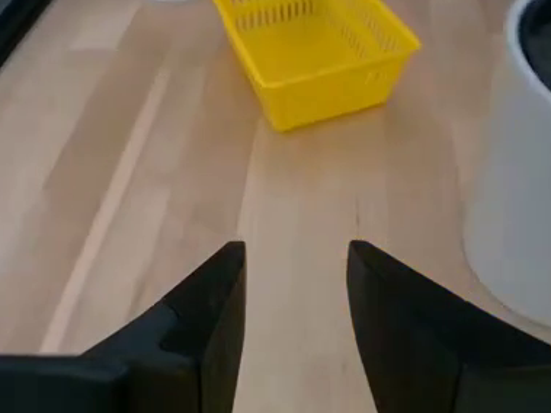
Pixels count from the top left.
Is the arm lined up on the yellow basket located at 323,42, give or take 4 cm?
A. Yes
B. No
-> B.
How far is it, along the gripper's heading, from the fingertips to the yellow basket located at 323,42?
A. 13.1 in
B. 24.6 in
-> A.
